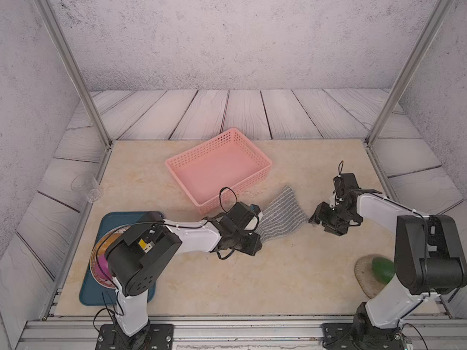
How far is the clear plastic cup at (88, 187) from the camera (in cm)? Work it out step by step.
Physical size ≈ 11.9 cm
Endpoints: (74, 177), (101, 197)
Size in pixels = sqrt((101 - 74)^2 + (197 - 177)^2) = 34 px
Focal length ≈ 280 px
Depth = focal length * physical size / size in pixels = 280 * 11.9 / 34 = 98.0 cm
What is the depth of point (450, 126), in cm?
83.7
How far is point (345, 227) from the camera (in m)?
0.862
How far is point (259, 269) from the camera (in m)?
0.872
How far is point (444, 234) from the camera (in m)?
0.489
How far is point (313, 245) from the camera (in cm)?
92.5
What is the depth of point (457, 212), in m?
0.817
